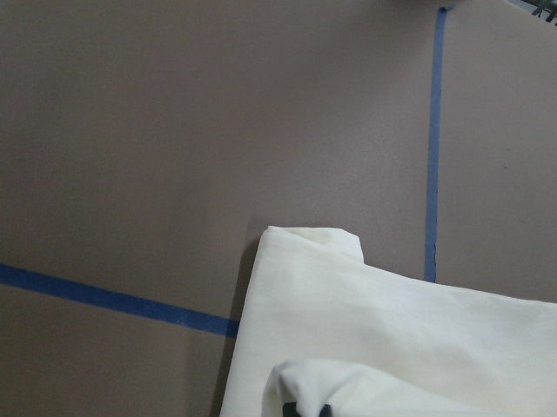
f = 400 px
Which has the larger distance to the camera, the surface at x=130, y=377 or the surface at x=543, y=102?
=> the surface at x=543, y=102
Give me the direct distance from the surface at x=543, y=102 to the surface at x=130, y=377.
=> approx. 43.9 centimeters
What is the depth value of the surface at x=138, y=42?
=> approx. 29.2 centimeters
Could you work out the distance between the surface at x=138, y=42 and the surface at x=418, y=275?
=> approx. 26.4 centimeters
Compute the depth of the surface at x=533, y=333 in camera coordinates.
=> approx. 30.1 centimeters
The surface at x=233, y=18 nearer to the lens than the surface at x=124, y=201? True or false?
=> false
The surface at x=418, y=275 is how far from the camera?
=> approx. 29.3 centimeters
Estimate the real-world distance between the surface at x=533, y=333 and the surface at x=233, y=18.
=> approx. 33.5 centimeters
